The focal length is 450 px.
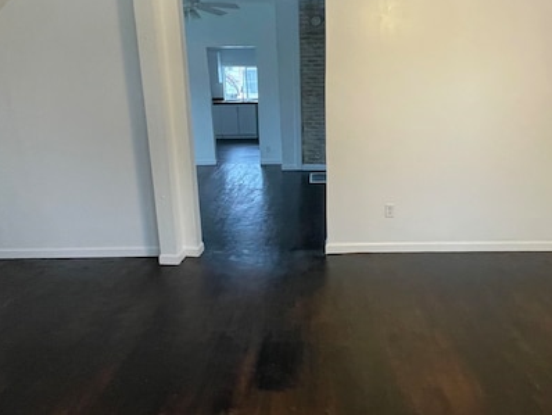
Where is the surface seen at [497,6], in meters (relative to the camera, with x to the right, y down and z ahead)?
(1.67, -1.51, 3.18)

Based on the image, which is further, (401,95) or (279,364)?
(401,95)

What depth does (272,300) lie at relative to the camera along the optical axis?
3.10 meters

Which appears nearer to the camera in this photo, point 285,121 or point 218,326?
point 218,326

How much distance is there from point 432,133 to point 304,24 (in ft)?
13.4

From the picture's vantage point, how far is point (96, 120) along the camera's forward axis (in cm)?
374

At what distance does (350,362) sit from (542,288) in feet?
5.40

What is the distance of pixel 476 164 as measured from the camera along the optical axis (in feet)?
11.6

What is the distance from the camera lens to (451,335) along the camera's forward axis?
2.56 m

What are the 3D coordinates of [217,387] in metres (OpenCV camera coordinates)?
(-0.27, 0.86, 2.26)

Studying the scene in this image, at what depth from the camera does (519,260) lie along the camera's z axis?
351cm

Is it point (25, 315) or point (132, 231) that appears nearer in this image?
point (25, 315)

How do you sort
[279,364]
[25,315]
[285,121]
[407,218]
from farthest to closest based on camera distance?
[285,121], [407,218], [25,315], [279,364]

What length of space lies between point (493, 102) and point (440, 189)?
0.81 meters

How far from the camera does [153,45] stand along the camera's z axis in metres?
3.39

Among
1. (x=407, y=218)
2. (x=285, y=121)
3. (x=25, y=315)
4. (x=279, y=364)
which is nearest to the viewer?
(x=279, y=364)

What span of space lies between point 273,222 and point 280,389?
260 cm

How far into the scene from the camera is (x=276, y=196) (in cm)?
573

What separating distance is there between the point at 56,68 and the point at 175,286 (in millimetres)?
1920

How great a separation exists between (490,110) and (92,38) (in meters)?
3.13

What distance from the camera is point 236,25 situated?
27.0 feet

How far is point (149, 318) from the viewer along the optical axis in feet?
9.74

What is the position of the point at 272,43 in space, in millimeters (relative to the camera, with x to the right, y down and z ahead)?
(-36, -2655, 7245)
